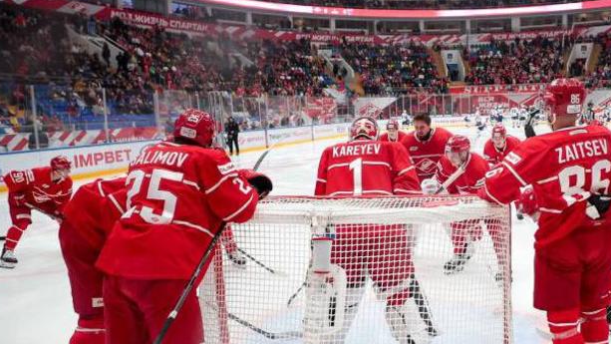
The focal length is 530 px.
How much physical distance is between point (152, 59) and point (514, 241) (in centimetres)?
2165

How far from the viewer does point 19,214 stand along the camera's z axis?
5.48 m

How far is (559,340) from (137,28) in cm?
2533

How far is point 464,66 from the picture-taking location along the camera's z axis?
3450 centimetres

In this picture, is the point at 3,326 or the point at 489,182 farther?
the point at 3,326

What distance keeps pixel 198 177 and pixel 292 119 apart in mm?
16941

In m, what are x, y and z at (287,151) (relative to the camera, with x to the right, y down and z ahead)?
(-0.47, -0.64, 16.61)

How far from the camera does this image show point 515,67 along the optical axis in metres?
33.0

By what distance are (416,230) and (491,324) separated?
0.59 m

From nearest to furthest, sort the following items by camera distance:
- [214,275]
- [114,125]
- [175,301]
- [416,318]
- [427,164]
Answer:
[175,301]
[214,275]
[416,318]
[427,164]
[114,125]

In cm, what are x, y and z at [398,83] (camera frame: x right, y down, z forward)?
(597, -559, 3292)

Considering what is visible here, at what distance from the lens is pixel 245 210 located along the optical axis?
211 centimetres

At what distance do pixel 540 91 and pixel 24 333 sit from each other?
29.1m

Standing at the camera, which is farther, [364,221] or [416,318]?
[416,318]

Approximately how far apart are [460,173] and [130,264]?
3107 mm

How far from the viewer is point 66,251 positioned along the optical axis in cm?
261

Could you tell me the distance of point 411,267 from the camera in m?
2.53

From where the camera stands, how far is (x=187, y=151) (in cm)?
212

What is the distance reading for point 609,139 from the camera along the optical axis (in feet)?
7.35

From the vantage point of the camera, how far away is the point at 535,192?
219 centimetres

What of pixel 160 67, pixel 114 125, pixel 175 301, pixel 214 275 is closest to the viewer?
pixel 175 301

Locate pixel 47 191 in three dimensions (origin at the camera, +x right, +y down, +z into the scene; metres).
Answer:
(-2.18, 0.18, 4.94)
